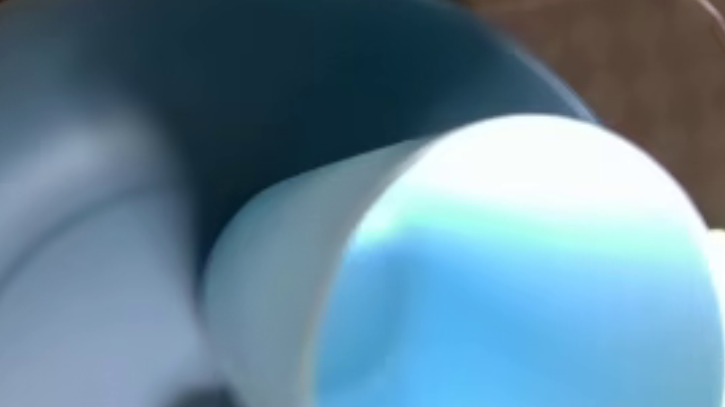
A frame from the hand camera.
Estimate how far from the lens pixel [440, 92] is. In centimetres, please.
Around 19 cm.

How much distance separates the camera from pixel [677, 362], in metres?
About 0.15 m.

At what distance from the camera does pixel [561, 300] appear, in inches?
It's roughly 6 in from the lens.

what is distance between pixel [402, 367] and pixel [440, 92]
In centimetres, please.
Somewhere around 6 cm.

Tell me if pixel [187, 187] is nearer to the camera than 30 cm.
Yes.

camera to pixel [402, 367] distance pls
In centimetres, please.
About 19 cm from the camera.

